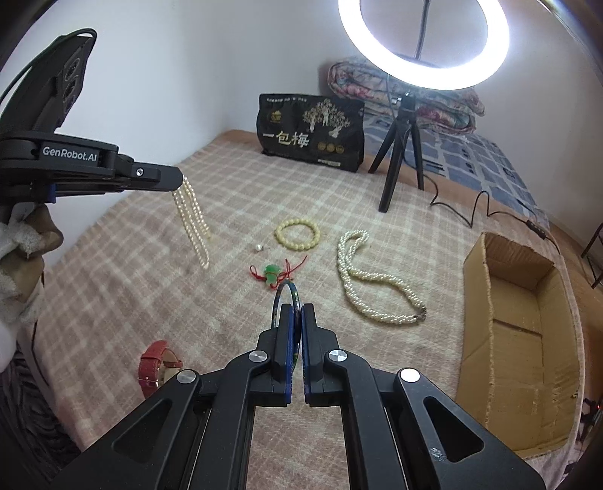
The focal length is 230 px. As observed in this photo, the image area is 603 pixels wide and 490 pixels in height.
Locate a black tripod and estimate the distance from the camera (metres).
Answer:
(400, 158), 0.322 metres

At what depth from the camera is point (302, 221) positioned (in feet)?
1.07

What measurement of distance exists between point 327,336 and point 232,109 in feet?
2.28

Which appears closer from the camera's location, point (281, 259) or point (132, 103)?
point (281, 259)

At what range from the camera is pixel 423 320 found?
21.4 centimetres

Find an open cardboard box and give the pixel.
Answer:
(520, 339)

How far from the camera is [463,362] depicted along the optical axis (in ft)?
0.55

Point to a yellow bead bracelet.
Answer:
[298,235]

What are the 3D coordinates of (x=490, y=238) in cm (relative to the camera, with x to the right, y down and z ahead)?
(24.8, -1.5, 21.9)

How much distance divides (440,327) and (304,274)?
0.547 ft

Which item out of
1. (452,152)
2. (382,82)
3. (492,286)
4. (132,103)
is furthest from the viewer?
(382,82)

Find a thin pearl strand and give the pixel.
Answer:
(192, 222)

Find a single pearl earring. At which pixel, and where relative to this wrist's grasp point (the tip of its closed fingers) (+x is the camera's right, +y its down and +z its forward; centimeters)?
(258,248), offset (-4.9, -4.0, 16.2)

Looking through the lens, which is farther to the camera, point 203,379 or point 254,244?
point 254,244

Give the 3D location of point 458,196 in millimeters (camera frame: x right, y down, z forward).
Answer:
(335, -111, 386)

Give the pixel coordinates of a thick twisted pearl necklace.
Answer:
[371,288]

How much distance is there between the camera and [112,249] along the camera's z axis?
0.969 feet

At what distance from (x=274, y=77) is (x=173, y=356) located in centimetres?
85.8

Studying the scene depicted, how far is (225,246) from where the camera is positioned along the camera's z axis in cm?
29.7

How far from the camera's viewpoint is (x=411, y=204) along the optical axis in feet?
1.18

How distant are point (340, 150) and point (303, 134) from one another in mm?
86

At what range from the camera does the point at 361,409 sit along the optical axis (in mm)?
51

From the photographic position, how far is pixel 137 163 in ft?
0.37
